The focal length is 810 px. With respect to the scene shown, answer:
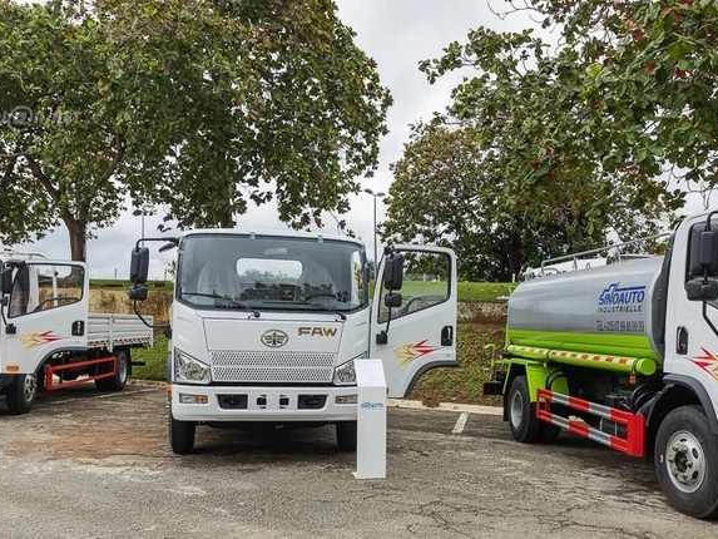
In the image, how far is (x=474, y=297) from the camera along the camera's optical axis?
2061 centimetres

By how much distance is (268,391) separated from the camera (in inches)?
324

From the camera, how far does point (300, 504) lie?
6.70 metres

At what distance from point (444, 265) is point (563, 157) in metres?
2.31

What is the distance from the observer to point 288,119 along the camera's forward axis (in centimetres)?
1502

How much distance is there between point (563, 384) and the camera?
958 cm

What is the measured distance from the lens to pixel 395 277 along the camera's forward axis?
8617 mm

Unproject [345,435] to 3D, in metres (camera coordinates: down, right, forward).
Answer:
(1.85, -0.15, 9.09)

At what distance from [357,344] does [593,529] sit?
3.40 m

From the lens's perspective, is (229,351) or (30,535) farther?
(229,351)

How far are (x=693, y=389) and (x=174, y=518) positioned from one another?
4.12 m

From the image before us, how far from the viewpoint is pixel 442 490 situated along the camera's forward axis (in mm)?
7253

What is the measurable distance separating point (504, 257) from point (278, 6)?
23731 millimetres

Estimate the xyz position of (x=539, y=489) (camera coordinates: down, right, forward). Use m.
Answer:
(2.02, 1.66, 7.37)

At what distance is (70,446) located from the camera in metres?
9.52

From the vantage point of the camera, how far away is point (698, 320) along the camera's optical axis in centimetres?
629

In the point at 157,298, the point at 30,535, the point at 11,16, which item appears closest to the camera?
the point at 30,535

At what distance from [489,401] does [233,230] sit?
26.1ft

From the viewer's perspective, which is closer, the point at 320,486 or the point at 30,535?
the point at 30,535

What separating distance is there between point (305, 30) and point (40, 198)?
10.5 m

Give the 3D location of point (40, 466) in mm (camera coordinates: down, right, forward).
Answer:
(1974, -3176, 8321)

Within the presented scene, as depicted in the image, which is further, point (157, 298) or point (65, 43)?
point (157, 298)

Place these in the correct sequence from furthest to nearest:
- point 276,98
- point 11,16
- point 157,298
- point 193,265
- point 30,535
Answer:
point 157,298 → point 11,16 → point 276,98 → point 193,265 → point 30,535
